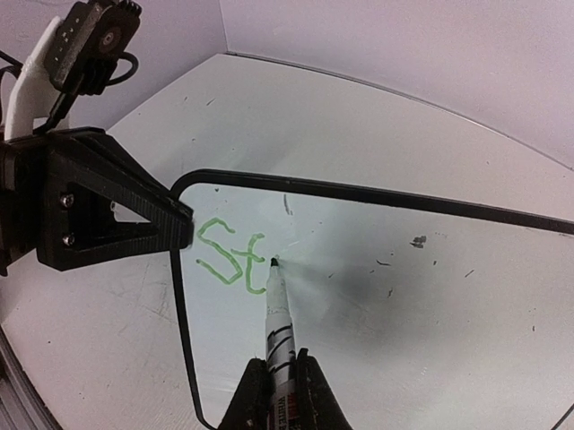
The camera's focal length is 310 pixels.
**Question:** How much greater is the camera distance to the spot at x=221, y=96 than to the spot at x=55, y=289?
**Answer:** 22.9 cm

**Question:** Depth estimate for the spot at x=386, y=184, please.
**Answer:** 38.8 cm

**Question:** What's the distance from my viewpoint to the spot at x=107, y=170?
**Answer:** 12.6 cm

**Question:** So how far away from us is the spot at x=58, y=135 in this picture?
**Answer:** 12.7 cm

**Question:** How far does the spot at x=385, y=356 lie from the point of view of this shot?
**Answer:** 14.9 cm

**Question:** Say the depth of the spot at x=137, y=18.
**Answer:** 12.3 cm

